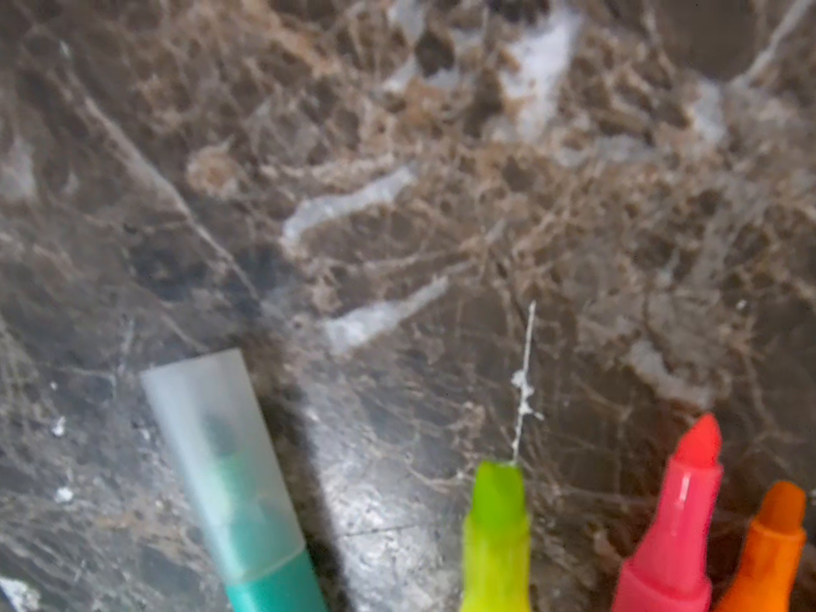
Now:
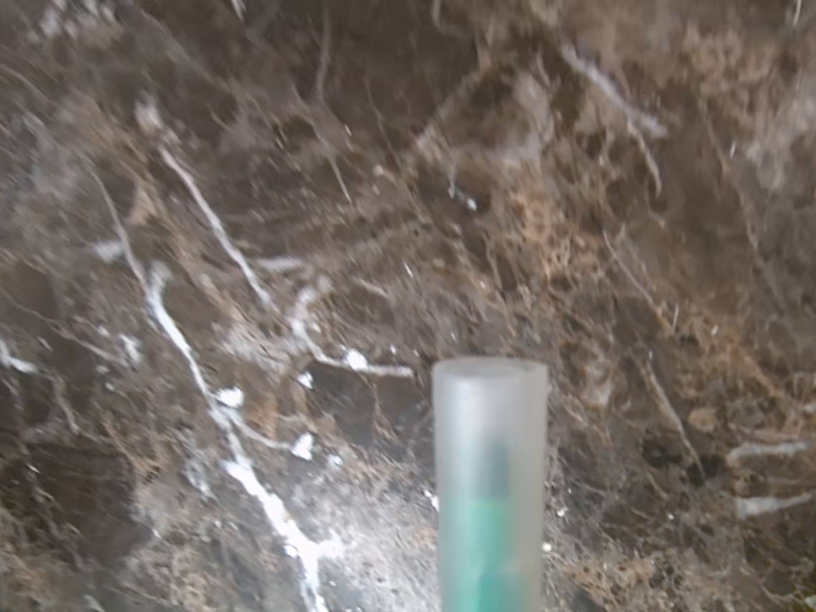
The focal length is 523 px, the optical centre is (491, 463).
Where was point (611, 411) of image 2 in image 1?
[50, 204]
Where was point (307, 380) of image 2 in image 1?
out of view
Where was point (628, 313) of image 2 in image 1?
out of view
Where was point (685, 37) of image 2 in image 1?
out of view
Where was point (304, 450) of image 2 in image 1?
out of view
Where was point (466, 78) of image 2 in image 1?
out of view
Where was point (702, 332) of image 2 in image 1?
out of view
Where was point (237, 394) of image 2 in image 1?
out of view
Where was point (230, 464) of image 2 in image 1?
out of view
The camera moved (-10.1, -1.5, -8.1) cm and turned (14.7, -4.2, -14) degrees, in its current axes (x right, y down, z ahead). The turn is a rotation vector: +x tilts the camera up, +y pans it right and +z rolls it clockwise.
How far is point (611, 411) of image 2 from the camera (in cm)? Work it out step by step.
Same point in image 1: (50, 204)
Lens distortion: small, but non-square pixels can throw off triangulation
Estimated depth ≈ 18.4 cm
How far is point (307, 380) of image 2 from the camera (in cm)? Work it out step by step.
Same point in image 1: out of view, so can't triangulate
Estimated depth ≈ 21.0 cm
